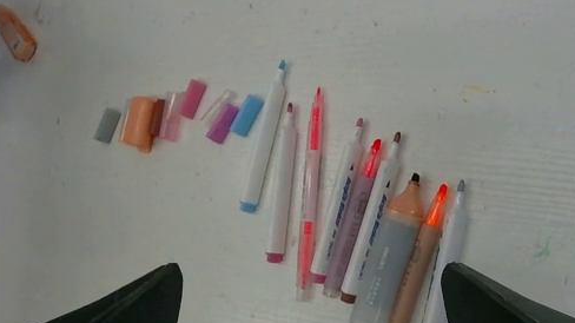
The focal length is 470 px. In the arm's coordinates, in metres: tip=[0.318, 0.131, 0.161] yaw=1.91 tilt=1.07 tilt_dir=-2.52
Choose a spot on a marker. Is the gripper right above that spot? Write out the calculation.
Marker: at (454, 229)
Going straight down, the gripper lands at: (422, 250)
Offset right in the image: about 0.018 m
Offset up in the image: about 0.012 m
Image right, in the arm's axes = (cos(yaw), sin(yaw)) = (cos(1.91), sin(1.91)) = (-0.333, 0.943)
Image up, in the arm's axes = (-sin(yaw), cos(yaw)) = (-0.943, -0.333)
Move = offset right * image right + offset up * image up = 0.018 * (-0.333, 0.943) + 0.012 * (-0.943, -0.333) = (-0.017, 0.013) m
New position = tip + move = (0.318, 0.131) + (-0.017, 0.013) = (0.301, 0.144) m
Distance to move = sqrt((-0.017)^2 + 0.013^2) = 0.021 m
Lined up (within 0.02 m)? 0.021 >= 0.02, so no
